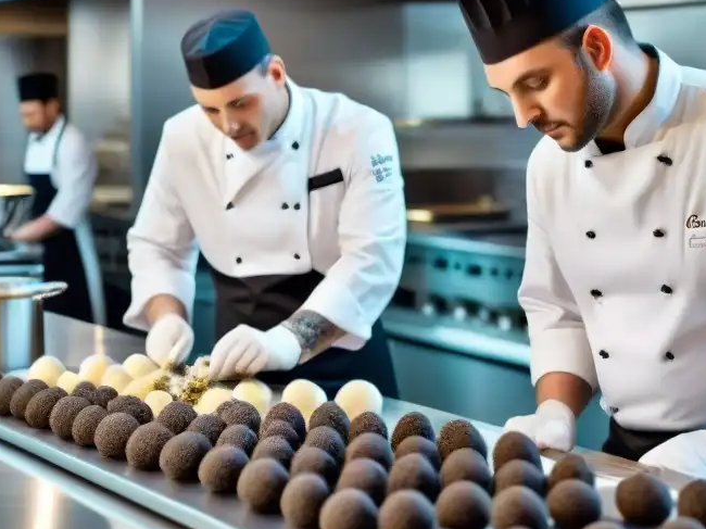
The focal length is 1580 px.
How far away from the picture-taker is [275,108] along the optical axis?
10.7ft

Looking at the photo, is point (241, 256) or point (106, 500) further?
point (241, 256)

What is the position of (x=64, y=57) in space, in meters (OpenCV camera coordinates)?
(-1.27, -0.92, 6.94)

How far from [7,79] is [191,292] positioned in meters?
3.79

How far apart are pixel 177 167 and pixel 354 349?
0.59 m

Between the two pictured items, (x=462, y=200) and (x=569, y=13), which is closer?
(x=569, y=13)

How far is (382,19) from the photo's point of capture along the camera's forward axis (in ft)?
17.8

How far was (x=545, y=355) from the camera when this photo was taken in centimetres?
250

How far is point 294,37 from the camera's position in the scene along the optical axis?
5.33m

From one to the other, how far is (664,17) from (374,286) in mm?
1731

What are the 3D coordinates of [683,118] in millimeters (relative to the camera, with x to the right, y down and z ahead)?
(489, -215, 2340)

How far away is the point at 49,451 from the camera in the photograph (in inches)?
86.6

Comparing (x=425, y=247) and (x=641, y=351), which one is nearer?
(x=641, y=351)

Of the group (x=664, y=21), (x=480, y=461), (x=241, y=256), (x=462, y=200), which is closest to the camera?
(x=480, y=461)

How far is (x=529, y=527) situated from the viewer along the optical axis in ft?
5.29

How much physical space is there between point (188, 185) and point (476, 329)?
1499 mm

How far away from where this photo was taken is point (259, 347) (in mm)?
2764

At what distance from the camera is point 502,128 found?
5254 millimetres

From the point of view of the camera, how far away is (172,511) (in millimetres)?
1840

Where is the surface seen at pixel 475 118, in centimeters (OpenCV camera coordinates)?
(41, -49, 536)

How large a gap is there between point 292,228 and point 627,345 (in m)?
1.11

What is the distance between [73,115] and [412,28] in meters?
1.97

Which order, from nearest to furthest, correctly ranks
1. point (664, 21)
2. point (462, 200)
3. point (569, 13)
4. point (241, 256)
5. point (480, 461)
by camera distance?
point (480, 461), point (569, 13), point (241, 256), point (664, 21), point (462, 200)
